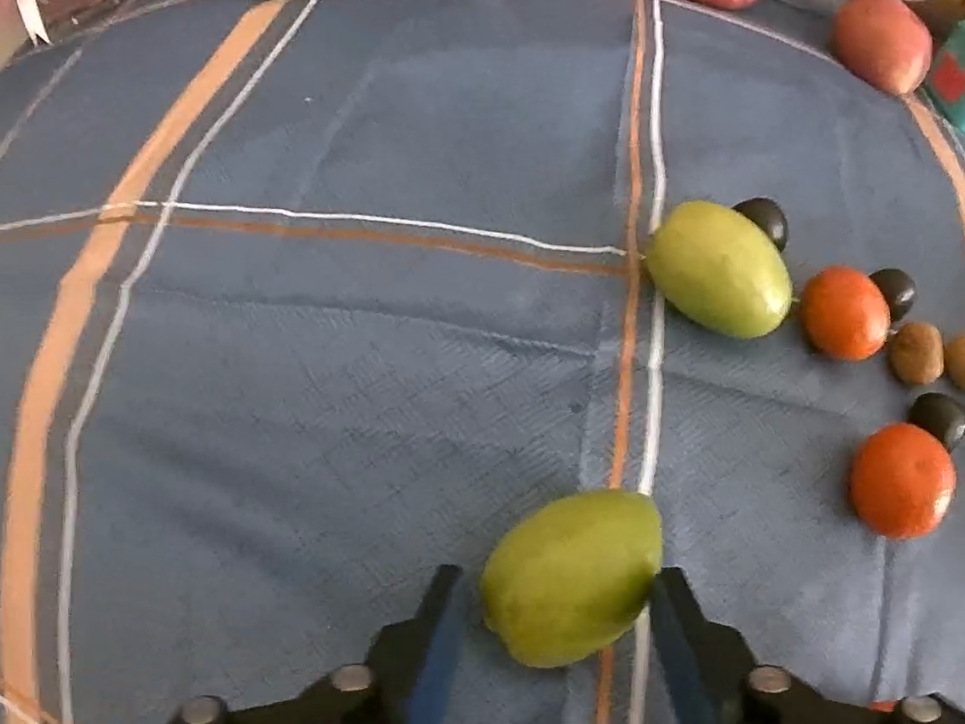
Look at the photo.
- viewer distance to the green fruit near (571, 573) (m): 0.114
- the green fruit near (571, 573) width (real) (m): 0.049
